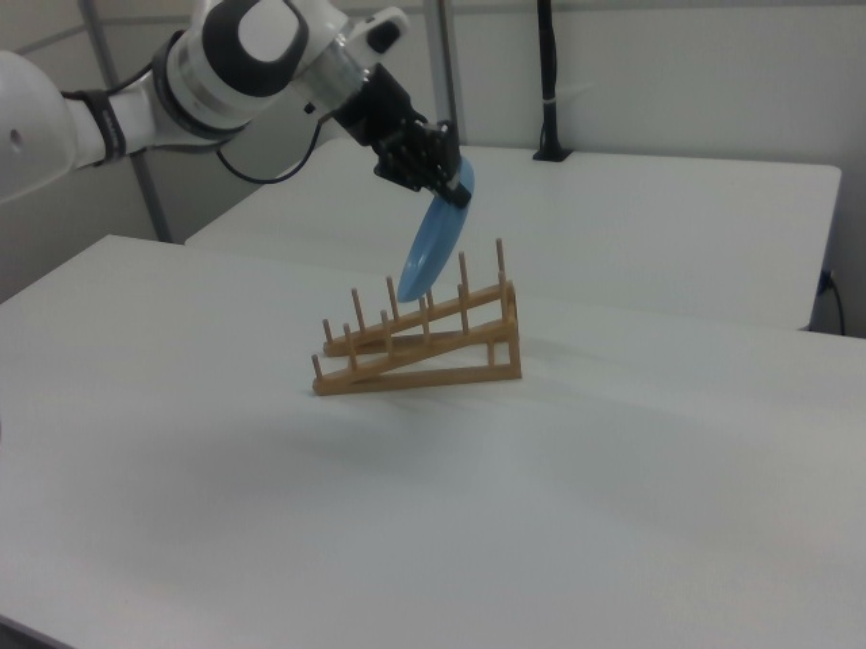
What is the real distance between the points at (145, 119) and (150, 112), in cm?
1.1
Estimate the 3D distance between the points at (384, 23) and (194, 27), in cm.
18.4
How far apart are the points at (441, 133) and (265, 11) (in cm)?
21.1
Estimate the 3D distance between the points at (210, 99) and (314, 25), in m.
0.131
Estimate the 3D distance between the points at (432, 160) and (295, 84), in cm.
16.5
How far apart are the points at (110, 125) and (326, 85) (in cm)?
20.9
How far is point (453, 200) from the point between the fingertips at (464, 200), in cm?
1.3
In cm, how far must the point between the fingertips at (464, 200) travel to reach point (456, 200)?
1.6
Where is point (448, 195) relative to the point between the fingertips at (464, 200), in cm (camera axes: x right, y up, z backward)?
-1.9, 0.5, 0.9
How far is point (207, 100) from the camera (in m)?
0.758
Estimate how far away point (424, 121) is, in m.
0.867
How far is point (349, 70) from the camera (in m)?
0.818
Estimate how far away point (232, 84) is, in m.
0.733
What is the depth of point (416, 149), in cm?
88.2
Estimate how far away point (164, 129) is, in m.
0.800
